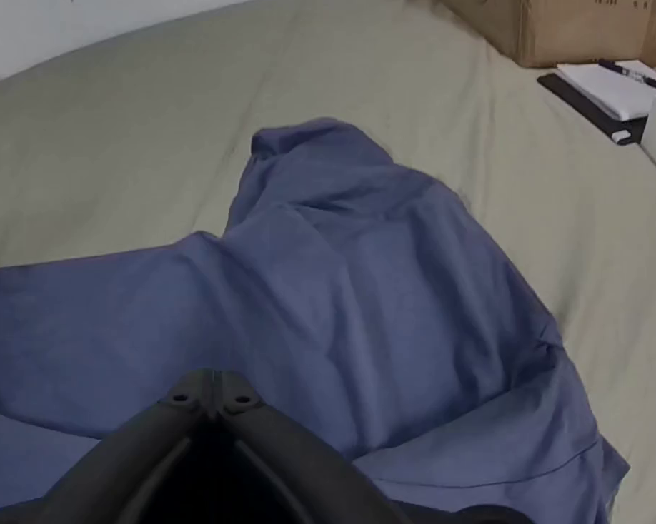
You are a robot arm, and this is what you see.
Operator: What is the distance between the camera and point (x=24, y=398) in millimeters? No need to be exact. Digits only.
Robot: 248
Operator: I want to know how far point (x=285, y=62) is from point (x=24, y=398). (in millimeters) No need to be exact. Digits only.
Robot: 572
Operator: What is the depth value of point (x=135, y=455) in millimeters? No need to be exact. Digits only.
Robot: 67
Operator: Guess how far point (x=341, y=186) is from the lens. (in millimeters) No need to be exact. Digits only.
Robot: 347
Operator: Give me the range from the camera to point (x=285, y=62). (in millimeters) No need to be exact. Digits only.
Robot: 583
